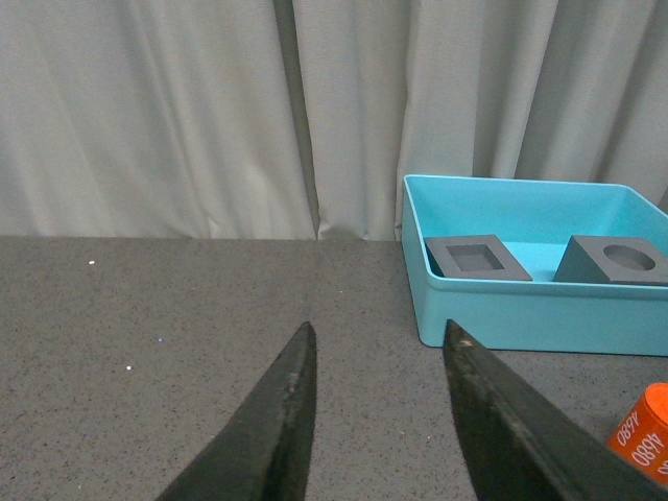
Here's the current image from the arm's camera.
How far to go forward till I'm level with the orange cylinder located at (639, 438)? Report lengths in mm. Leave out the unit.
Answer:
126
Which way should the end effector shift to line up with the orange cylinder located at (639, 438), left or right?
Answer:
right
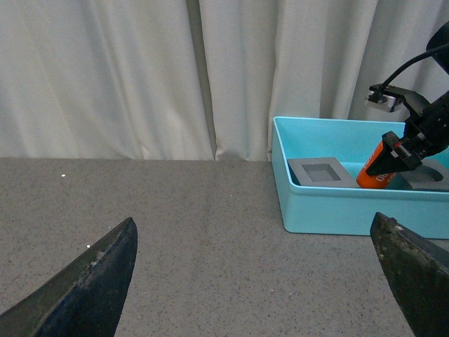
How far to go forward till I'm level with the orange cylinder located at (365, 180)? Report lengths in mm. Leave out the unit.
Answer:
312
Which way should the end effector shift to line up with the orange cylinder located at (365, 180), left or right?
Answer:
right
